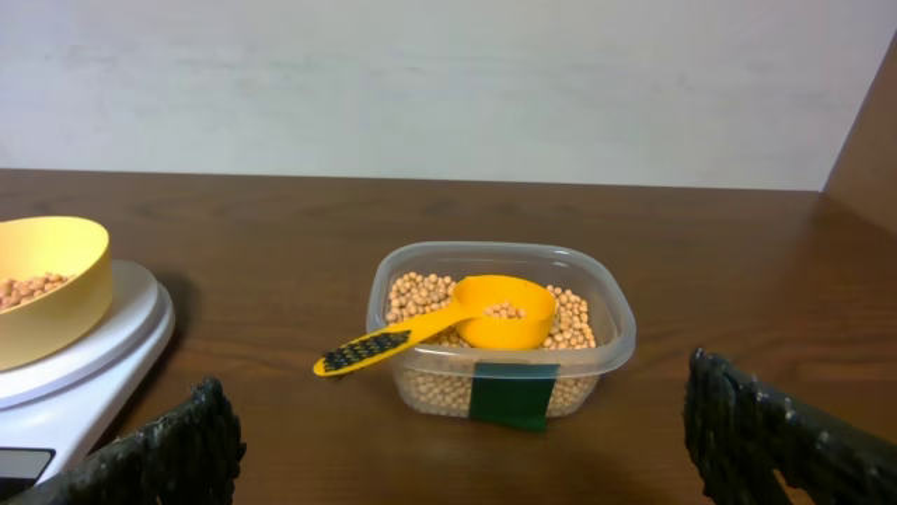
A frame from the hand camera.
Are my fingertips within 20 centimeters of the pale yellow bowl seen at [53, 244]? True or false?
False
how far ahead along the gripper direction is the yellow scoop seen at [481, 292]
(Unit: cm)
Still 20 centimeters.
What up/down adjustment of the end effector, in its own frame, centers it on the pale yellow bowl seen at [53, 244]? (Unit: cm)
Go 6 centimeters down.
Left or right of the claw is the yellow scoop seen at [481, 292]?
Right, no doubt.
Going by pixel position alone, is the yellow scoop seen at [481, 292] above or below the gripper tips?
In the image, the yellow scoop seen at [481, 292] is above the gripper tips.
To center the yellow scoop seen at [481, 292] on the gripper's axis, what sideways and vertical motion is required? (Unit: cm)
The gripper should go 2 centimeters right and 8 centimeters down.
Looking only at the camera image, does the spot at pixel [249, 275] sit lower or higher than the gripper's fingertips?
The spot at pixel [249, 275] is higher in the camera image.
